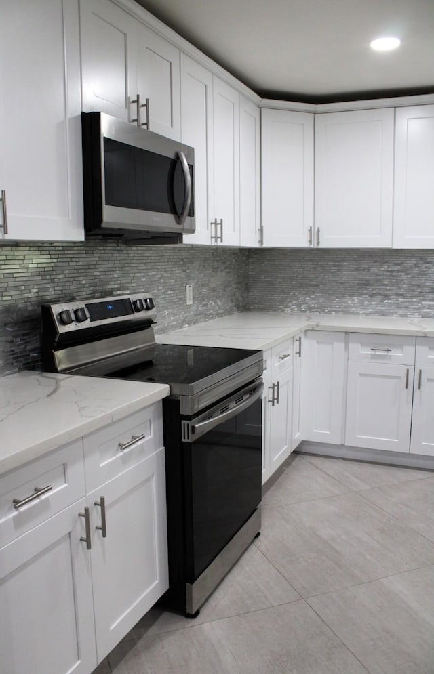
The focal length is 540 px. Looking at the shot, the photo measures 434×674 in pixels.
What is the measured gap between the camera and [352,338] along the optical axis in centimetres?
333

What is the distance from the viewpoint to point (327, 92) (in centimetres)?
341

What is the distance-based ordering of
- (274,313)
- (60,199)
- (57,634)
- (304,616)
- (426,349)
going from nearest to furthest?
(57,634)
(60,199)
(304,616)
(426,349)
(274,313)

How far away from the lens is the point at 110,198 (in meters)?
1.82

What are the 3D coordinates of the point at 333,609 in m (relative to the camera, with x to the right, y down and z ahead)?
(0.44, 1.02, 2.03)

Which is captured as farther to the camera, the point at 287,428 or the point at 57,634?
the point at 287,428

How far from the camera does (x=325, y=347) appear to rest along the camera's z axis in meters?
3.40

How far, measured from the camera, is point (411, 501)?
9.54ft

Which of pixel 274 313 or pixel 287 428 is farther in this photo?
pixel 274 313

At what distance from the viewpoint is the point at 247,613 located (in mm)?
2014

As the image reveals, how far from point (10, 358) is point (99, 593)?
83 centimetres

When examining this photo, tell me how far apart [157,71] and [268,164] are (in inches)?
53.9

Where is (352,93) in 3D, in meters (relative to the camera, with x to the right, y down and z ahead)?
(0.86, -1.54, 3.43)

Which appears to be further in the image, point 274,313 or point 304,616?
point 274,313

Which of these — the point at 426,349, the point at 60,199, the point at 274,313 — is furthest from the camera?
the point at 274,313

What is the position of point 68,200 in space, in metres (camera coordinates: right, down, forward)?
(-0.47, -0.43, 1.72)

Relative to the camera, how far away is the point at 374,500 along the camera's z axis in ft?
9.55

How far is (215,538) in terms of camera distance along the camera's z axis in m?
2.07

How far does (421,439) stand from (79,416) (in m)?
2.47

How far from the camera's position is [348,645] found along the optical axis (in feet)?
6.06

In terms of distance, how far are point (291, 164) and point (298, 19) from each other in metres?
1.19

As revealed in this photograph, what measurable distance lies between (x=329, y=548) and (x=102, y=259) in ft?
5.38

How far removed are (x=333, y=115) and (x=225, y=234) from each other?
1233 mm
